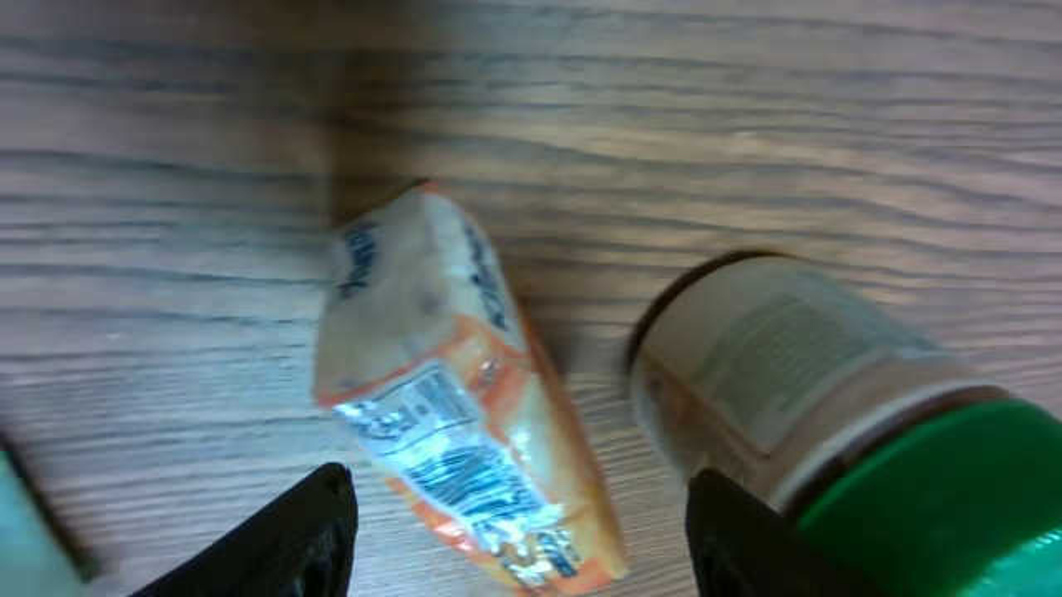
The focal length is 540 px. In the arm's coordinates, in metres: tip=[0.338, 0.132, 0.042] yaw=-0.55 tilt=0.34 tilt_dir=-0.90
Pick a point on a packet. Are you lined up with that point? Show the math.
Packet: at (457, 415)
Where the gripper would land: (525, 493)
Error right in the picture ≈ -0.011 m
Error up in the picture ≈ 0.023 m
Picture right, in the arm's axes = (cos(yaw), sin(yaw)) = (cos(-0.55), sin(-0.55)) = (0.853, -0.523)
Picture up, in the arm's axes = (-sin(yaw), cos(yaw)) = (0.523, 0.853)
Move = error right · picture right + error up · picture up = -0.011 · (0.853, -0.523) + 0.023 · (0.523, 0.853) = (0.003, 0.025) m
Target = tip + move = (0.338, 0.132) + (0.003, 0.025) = (0.341, 0.157) m
Distance to move = √(0.003² + 0.025²) = 0.025 m
Lined up (within 0.02 m)? 0.025 ≥ 0.02, so no
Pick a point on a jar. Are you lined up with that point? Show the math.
Jar: at (813, 398)
Where the gripper would land: (525, 493)
Error right in the picture ≈ 0.056 m
Error up in the picture ≈ 0.011 m
Picture right, in the arm's axes = (cos(yaw), sin(yaw)) = (cos(-0.55), sin(-0.55)) = (0.853, -0.523)
Picture up, in the arm's axes = (-sin(yaw), cos(yaw)) = (0.523, 0.853)
Move = error right · picture right + error up · picture up = 0.056 · (0.853, -0.523) + 0.011 · (0.523, 0.853) = (0.054, -0.020) m
Target = tip + move = (0.338, 0.132) + (0.054, -0.020) = (0.392, 0.112) m
Distance to move = √(0.054² + (-0.020)²) = 0.058 m
Lined up (within 0.02 m)? 0.058 ≥ 0.02, so no
